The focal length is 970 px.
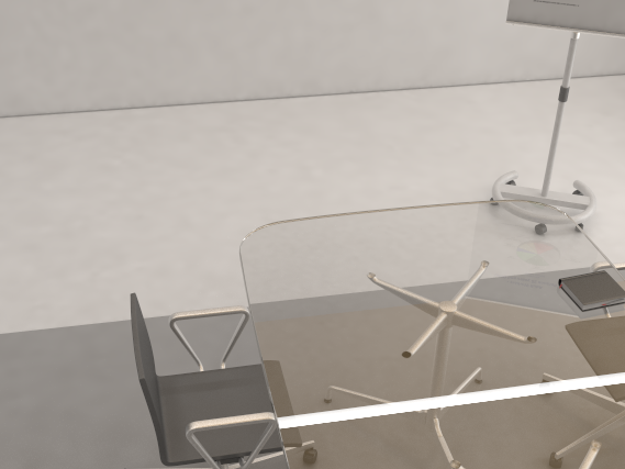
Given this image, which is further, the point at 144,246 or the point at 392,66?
the point at 392,66

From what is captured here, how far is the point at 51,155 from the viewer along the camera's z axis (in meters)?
5.55

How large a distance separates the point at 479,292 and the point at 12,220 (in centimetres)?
266

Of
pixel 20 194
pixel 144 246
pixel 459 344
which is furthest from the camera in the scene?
pixel 20 194

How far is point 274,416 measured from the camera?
9.83 feet

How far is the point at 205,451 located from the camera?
303 cm

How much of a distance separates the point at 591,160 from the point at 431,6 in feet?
4.61

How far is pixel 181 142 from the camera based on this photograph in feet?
18.8

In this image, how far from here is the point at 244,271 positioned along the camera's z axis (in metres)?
3.47

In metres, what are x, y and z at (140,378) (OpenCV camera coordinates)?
(-0.51, 0.43, 2.88)

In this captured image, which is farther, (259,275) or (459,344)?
(259,275)

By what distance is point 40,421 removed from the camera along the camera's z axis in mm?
3821

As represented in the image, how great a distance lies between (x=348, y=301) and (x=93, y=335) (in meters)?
1.43

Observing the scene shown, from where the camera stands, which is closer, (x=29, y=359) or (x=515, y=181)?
(x=29, y=359)

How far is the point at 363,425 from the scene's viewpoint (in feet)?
9.39

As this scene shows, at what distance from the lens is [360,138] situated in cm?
584

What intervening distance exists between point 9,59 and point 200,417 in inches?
129

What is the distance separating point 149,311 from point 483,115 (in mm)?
2734

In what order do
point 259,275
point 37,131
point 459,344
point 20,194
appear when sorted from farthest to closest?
point 37,131 > point 20,194 > point 259,275 > point 459,344

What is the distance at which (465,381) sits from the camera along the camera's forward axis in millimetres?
3034

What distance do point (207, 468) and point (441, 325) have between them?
991 mm

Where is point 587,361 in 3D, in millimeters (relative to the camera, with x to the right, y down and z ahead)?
(877, 407, 3129)

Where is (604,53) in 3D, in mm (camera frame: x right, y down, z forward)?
(1977, -1227, 6598)
